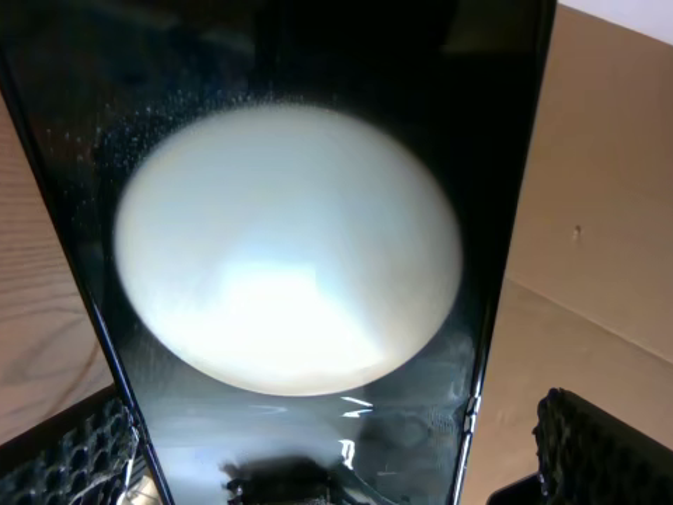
Tell me which of the spot at pixel (658, 206) and the spot at pixel (665, 465) is more distant from the lens. Use a full sentence. Of the spot at pixel (658, 206) and the spot at pixel (665, 465), the camera is farther from the spot at pixel (658, 206).
Estimate how far from the lens the spot at pixel (107, 404) is. In cm, please. Use a full sentence. The distance from the camera to the spot at pixel (107, 404) is 8.6 centimetres.
Nearer to camera: the spot at pixel (11, 404), or the spot at pixel (581, 42)? Use a full sentence. Of the spot at pixel (11, 404) and the spot at pixel (581, 42), the camera is closer to the spot at pixel (11, 404).
Is the spot at pixel (655, 174) at less than 90 centimetres from the camera? Yes
The spot at pixel (107, 404) from the spot at pixel (665, 465), distance, in cm? Use a full sentence. The actual distance between the spot at pixel (107, 404) and the spot at pixel (665, 465) is close to 9.2 centimetres.
What's the camera's distance to the spot at pixel (68, 387), in cm? Use a full sentence. Seen from the camera, the spot at pixel (68, 387) lies at a depth of 34.9 centimetres.
The spot at pixel (581, 42) is how far from the spot at pixel (658, 206), in cm? Use a full sentence. The direct distance between the spot at pixel (658, 206) and the spot at pixel (581, 42) works out to 26.9 centimetres.
Estimate the distance that separates the spot at pixel (68, 387) and the spot at pixel (655, 174). In cm, please. Use a full sentence. In the real scene, the spot at pixel (68, 387) and the spot at pixel (655, 174) are separated by 76.6 centimetres, point to point.
